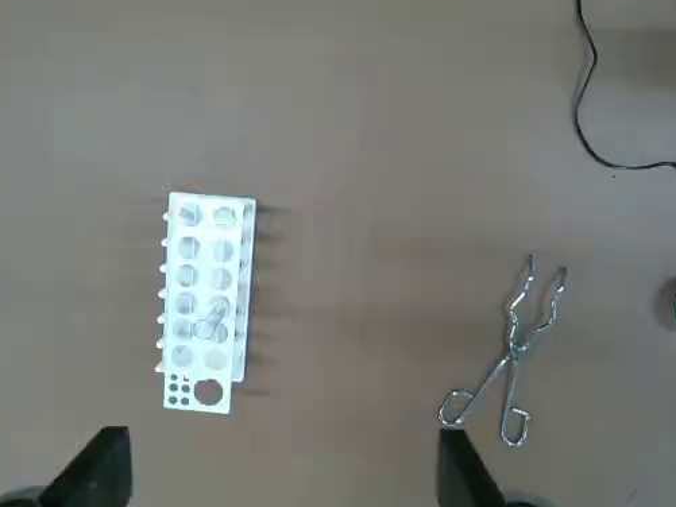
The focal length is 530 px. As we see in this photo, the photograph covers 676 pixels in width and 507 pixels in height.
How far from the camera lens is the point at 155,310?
0.618 metres

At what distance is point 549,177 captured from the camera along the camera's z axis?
0.607 m

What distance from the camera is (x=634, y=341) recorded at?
63.4 centimetres

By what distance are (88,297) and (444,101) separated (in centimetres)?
47.5

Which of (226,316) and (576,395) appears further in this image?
(576,395)

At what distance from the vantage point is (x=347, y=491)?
2.143ft

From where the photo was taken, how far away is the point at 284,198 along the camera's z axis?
1.981ft

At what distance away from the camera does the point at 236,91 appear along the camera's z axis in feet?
1.927

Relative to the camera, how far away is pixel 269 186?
0.602 meters

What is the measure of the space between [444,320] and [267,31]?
38.6 cm

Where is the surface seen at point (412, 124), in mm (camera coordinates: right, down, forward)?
(83, -145, 596)

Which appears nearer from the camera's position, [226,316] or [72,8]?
[226,316]

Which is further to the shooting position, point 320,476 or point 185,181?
point 320,476

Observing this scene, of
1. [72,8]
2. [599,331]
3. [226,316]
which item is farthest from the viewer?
[599,331]

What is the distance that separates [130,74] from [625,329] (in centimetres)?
64.7

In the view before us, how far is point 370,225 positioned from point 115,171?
30.2 cm

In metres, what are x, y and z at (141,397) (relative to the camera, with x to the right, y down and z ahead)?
(-0.244, 0.178, 0.632)

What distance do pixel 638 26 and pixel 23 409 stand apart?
0.849 m

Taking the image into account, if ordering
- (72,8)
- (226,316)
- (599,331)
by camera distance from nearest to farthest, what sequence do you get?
(226,316), (72,8), (599,331)

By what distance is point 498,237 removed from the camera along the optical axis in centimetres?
61.5

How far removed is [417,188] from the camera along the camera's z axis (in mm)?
606

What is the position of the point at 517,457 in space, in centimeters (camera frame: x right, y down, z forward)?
(22.3, 25.4, 65.1)

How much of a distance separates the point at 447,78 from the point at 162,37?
0.320 metres
